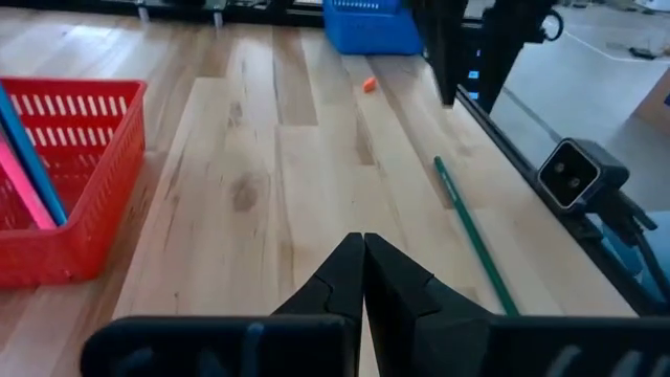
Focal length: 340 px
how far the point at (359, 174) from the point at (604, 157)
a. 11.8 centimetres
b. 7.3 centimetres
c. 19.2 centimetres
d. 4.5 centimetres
c.

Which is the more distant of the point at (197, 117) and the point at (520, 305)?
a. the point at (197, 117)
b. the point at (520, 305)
a.

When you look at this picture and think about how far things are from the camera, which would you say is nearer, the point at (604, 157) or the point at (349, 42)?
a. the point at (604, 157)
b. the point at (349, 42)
a.

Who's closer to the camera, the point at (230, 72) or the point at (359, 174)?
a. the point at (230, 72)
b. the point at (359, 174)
b.

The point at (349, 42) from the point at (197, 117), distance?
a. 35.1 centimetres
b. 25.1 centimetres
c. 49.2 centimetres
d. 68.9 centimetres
b.

